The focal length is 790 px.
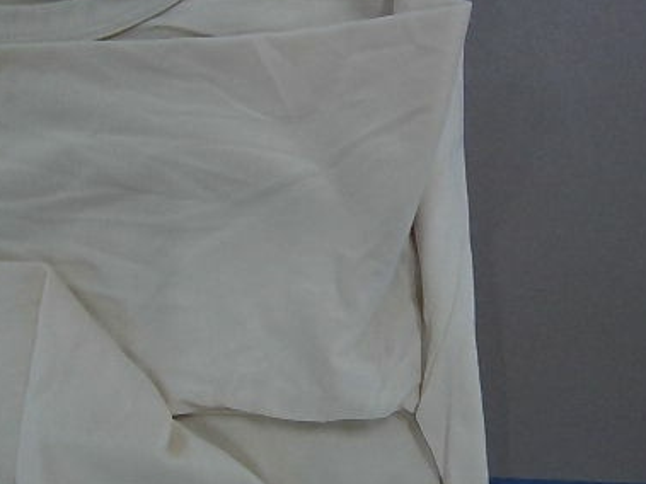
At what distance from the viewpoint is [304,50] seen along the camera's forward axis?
1.006 feet

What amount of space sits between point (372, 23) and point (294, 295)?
11.0 centimetres

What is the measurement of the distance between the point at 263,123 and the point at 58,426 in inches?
5.18

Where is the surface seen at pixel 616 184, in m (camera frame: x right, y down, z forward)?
(0.114, -0.022, 0.301)

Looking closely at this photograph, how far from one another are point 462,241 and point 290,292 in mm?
68

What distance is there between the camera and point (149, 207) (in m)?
0.301

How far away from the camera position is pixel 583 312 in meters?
0.296

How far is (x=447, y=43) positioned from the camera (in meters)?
0.304

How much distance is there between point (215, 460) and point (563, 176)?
0.550 feet

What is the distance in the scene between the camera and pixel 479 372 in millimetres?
294

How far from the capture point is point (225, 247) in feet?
0.981

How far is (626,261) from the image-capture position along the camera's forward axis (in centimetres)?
29.7

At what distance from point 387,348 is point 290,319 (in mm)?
38

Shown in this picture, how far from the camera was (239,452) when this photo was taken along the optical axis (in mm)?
291

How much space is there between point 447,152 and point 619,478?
139mm

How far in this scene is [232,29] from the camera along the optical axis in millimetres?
308

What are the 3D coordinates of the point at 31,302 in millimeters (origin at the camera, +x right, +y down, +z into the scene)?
(-104, 22, 297)

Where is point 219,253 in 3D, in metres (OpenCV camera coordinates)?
(-0.038, 0.004, 0.299)
